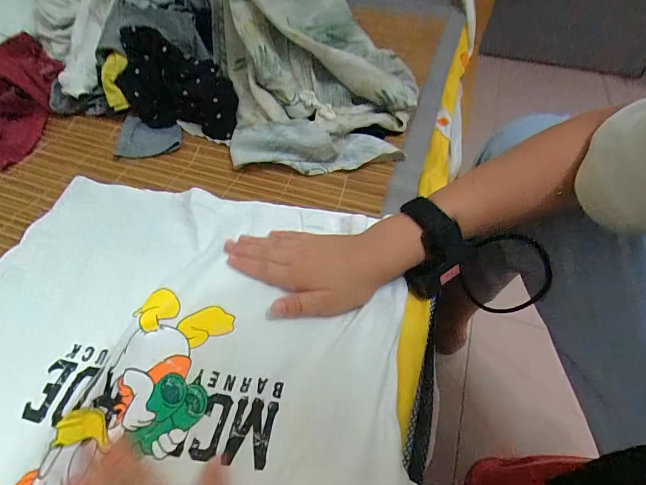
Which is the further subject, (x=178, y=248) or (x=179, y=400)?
(x=178, y=248)

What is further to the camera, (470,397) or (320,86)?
(470,397)

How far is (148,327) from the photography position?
34.0cm

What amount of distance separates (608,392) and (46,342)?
48.0 centimetres

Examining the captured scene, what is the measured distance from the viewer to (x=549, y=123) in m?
0.430

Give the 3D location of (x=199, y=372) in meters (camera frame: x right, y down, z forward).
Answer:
(-0.104, 0.109, 0.323)

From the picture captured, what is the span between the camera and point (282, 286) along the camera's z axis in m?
0.369

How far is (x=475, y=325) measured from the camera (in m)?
0.728

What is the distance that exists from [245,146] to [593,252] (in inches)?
15.36

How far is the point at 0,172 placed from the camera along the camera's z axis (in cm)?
47.9

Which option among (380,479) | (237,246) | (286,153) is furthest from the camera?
(286,153)

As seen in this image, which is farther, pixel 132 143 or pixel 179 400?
pixel 132 143

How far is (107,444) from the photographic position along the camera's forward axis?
0.289 metres

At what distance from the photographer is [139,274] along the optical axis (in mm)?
388

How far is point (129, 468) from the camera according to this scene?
277 millimetres

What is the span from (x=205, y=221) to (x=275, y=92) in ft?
0.667

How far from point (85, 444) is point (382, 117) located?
0.489 m

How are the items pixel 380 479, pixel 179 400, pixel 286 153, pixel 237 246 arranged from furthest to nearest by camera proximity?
1. pixel 286 153
2. pixel 237 246
3. pixel 179 400
4. pixel 380 479

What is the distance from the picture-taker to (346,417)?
30.4 cm

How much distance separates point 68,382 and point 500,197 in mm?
399

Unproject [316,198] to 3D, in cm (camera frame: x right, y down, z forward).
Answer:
(-0.8, -5.4, 47.0)

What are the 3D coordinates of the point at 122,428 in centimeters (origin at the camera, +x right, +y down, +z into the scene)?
(-15.5, 14.3, 29.6)

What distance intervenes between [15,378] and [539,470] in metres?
0.652
